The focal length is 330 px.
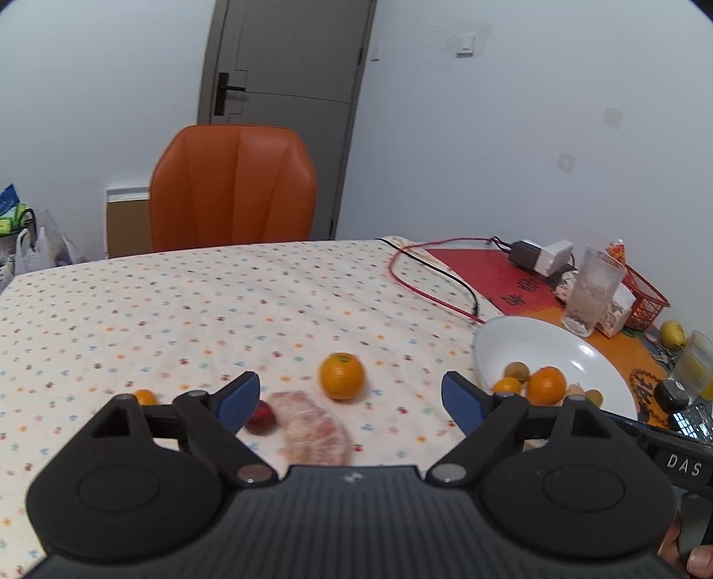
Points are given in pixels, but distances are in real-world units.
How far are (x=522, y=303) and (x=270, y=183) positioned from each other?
0.747 m

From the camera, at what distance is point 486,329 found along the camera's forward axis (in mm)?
334

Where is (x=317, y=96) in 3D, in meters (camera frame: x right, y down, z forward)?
(-0.201, -1.136, 1.620)

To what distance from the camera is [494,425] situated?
3.08 inches

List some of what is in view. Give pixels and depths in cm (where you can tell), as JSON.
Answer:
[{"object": "dotted tablecloth", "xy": [178, 312], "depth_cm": 33.3}, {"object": "small red fruit", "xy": [261, 417]}, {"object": "orange chair", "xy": [234, 187], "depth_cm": 90.8}, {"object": "tiny orange fruit", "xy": [146, 397], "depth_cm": 20.5}, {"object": "pomelo-like peeled segment", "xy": [314, 428], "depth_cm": 22.3}]

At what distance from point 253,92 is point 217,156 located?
0.923m

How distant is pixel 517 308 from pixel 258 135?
2.786 feet

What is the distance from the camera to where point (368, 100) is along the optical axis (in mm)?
1623

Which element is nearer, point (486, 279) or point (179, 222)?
point (486, 279)

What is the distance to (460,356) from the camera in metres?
0.346

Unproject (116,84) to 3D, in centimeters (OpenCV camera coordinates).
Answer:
(-119.7, -108.1, 109.3)

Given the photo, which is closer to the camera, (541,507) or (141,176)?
(541,507)

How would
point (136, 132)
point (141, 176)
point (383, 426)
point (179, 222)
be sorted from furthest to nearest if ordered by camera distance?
point (141, 176)
point (136, 132)
point (179, 222)
point (383, 426)

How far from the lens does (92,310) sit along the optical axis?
0.301 m

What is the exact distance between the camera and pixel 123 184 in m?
1.396

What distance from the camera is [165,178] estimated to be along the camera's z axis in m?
0.756

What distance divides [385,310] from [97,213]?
71.30 inches

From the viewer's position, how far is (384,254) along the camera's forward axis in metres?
0.552
